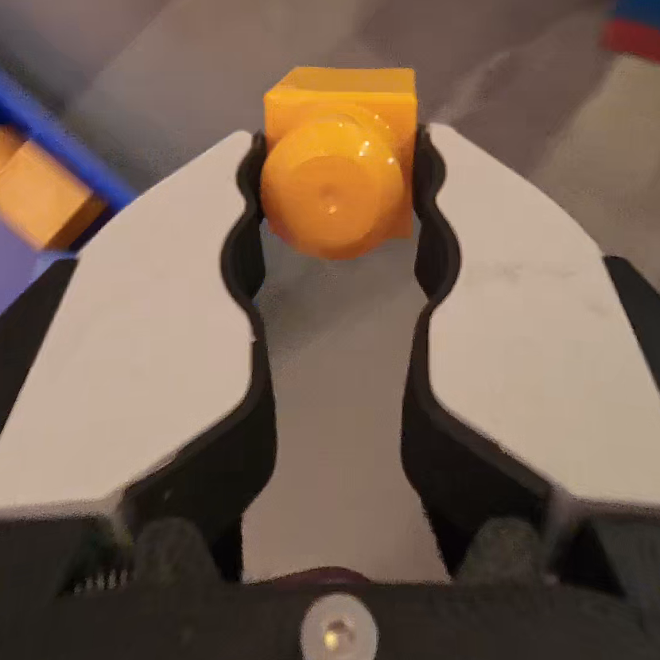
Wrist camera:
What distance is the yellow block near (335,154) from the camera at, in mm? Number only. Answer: 107
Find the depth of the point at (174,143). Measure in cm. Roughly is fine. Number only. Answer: 31
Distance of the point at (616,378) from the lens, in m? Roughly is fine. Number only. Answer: 0.08
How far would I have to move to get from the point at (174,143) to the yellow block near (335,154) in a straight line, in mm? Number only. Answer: 230
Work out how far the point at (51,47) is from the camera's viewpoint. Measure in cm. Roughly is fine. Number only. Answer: 30
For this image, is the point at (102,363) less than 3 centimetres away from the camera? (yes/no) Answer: No
